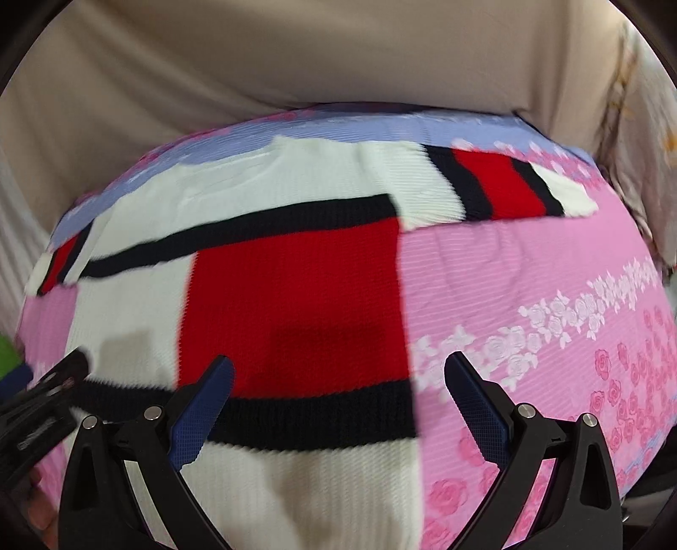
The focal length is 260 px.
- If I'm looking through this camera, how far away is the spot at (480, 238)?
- Approx. 27.4 cm
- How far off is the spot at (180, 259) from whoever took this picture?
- Approx. 27.1 cm
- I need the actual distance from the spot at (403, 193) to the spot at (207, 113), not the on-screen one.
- Approx. 49.0 cm
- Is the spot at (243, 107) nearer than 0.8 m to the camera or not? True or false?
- True
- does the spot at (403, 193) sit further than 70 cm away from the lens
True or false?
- False
